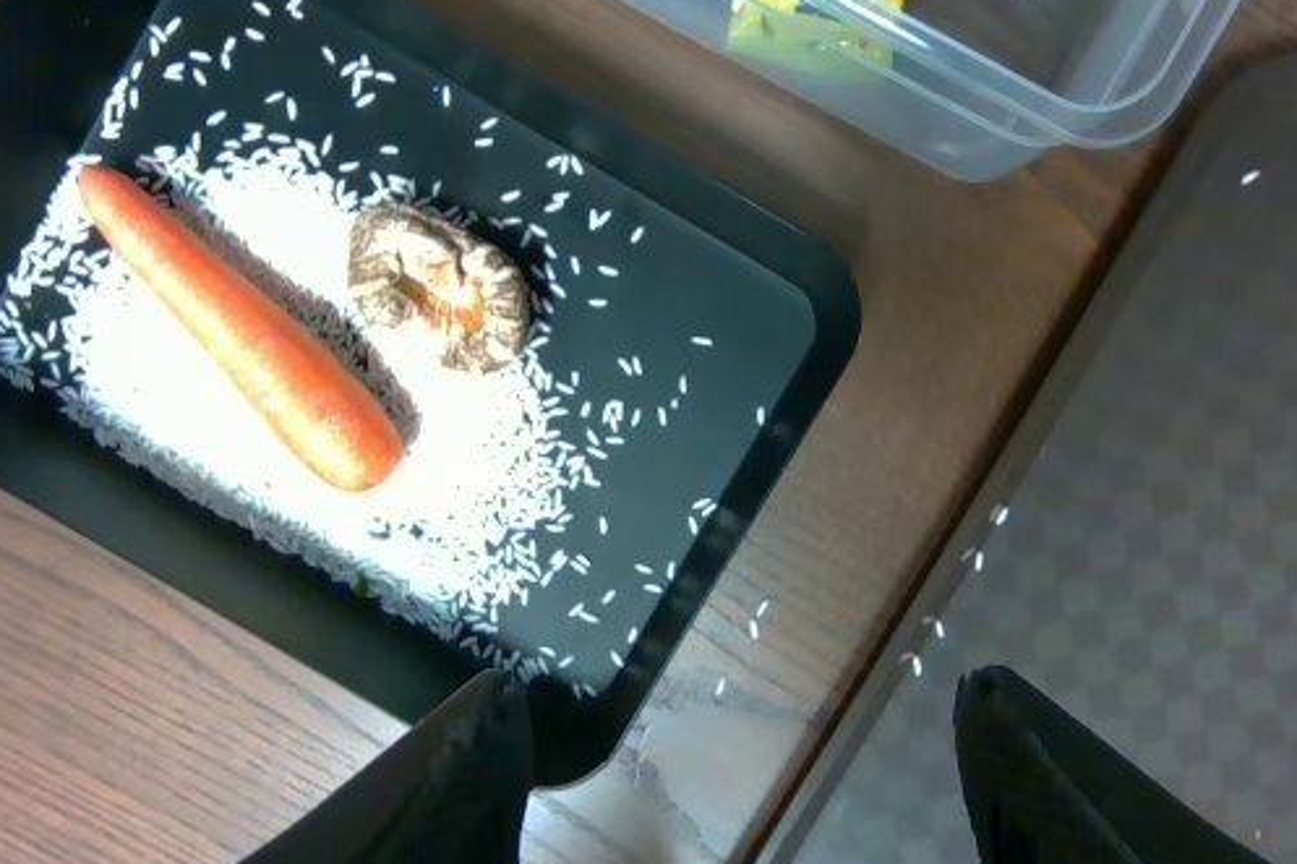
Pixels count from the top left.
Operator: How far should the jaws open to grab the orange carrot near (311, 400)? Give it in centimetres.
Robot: 2.4 centimetres.
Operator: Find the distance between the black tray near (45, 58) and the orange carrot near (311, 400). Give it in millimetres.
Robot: 141 millimetres.
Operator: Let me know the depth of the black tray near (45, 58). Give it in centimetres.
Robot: 26.7 centimetres.
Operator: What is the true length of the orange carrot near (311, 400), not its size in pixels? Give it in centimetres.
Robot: 13.8 centimetres.
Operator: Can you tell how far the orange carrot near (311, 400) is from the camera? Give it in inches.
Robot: 10.3 inches.
